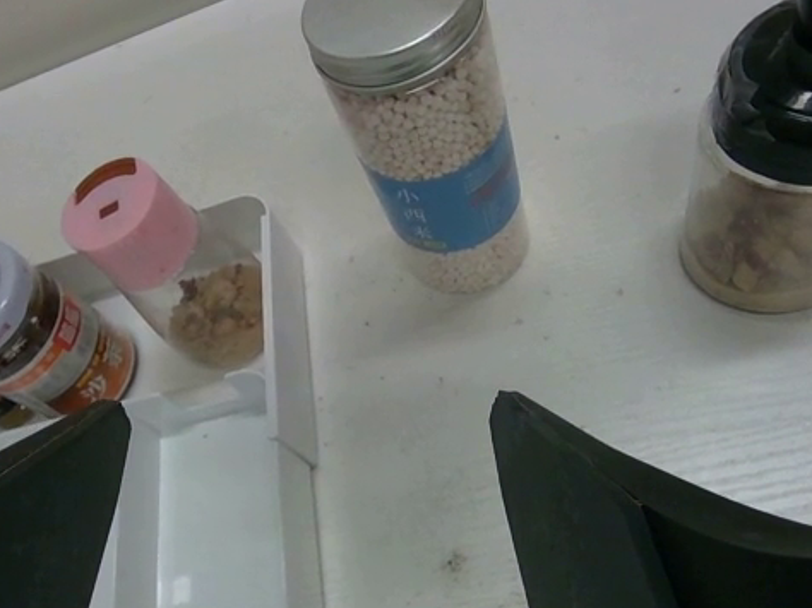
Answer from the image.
1. Which way is the pink-capped bottle at (148, 250) from the fingertips, left or right, and how far (inches)?
2.7 in left.
2. How far off is the black-capped jar from the hand's fingertips (inches)?
roughly 6.3 in
3. Compute the lateral displacement of the blue-label bottle at (427, 131) from the center of the fingertips. Answer in inches.
About 1.5 in right.
